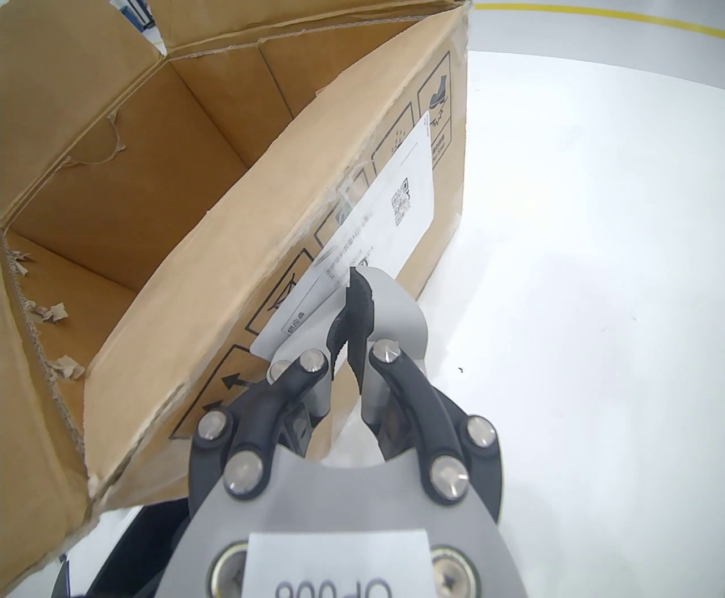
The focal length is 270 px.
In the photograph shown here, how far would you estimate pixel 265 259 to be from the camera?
9.0cm

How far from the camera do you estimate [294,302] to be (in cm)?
10.3

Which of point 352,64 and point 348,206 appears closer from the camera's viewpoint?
point 348,206

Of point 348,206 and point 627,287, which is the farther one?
point 627,287

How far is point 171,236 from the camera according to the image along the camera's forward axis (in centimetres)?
32.4

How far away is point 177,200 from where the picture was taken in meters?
0.312

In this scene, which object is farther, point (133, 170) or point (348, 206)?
point (133, 170)

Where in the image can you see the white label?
[397,214]

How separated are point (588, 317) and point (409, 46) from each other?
20.9cm

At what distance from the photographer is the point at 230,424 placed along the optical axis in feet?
0.224

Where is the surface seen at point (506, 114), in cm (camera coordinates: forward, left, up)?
(29.1, -17.5, 19.7)

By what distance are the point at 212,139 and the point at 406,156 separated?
11.22 inches

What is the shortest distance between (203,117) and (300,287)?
30.6 centimetres

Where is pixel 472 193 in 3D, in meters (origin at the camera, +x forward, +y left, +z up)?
(0.263, -0.119, 0.095)

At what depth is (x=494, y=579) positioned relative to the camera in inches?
1.71

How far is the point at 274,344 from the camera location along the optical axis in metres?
0.105

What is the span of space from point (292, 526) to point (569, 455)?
0.194 m

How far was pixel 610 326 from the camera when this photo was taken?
18.1cm
